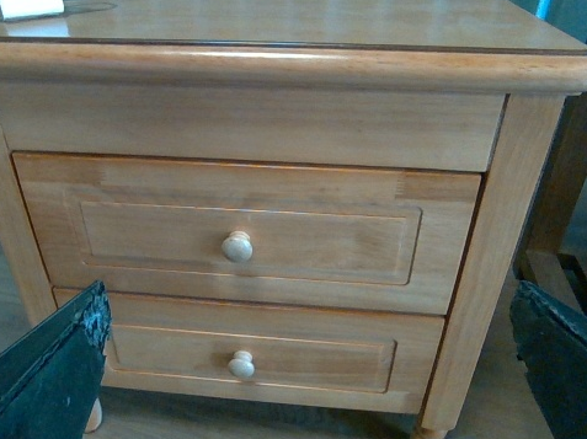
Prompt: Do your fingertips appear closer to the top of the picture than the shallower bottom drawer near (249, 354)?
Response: yes

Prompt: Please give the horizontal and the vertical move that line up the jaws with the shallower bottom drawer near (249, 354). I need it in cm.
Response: 2.0 centimetres to the left; 32.6 centimetres down

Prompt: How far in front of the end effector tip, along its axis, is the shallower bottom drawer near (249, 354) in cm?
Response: 26.3 centimetres

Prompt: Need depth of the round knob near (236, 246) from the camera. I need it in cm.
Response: 39.6 centimetres

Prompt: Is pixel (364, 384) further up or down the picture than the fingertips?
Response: down

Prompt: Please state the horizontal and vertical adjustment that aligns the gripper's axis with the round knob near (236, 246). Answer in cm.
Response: 2.8 centimetres to the left; 17.3 centimetres down

